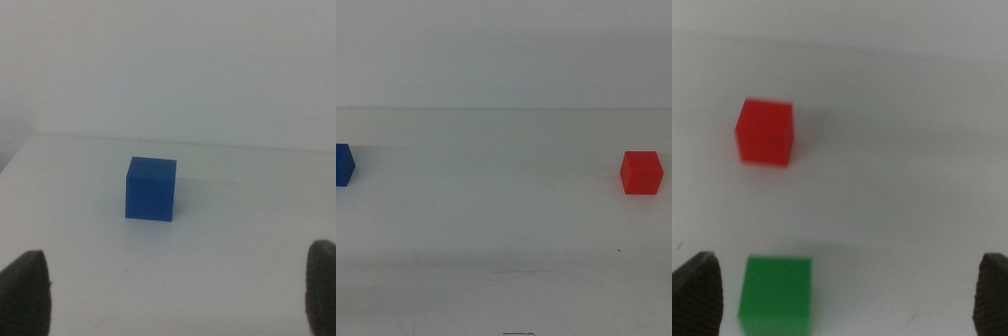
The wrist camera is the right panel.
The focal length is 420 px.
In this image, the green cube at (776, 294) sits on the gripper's left.
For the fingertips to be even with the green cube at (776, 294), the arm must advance 150 millimetres.
